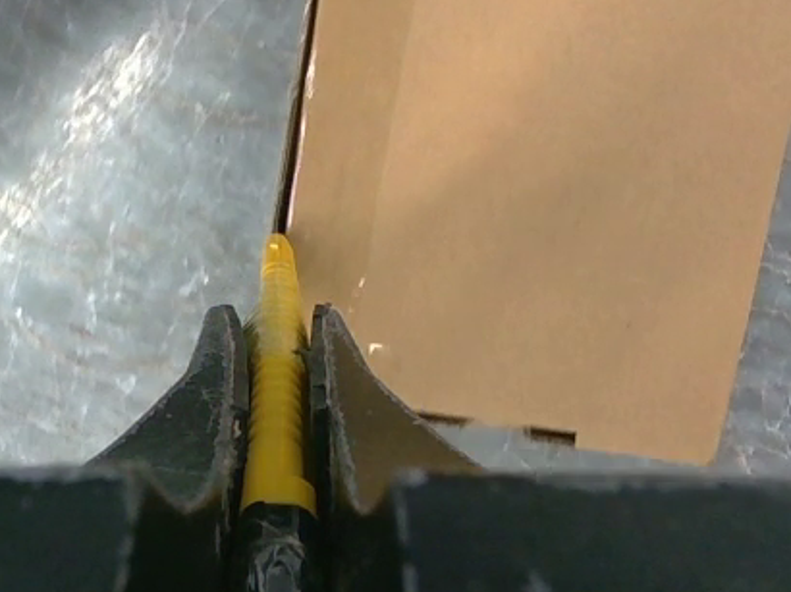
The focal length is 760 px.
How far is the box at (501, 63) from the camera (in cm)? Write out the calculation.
True span ≈ 13.0 cm
Endpoints: (314, 24), (788, 124)
Apparent span = sqrt((788 - 314)^2 + (124 - 24)^2) = 484 px
Depth = focal length * true span / apparent span = 760 * 13.0 / 484 = 20.4 cm
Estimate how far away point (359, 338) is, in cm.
20.7
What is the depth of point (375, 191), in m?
0.203
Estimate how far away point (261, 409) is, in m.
0.108
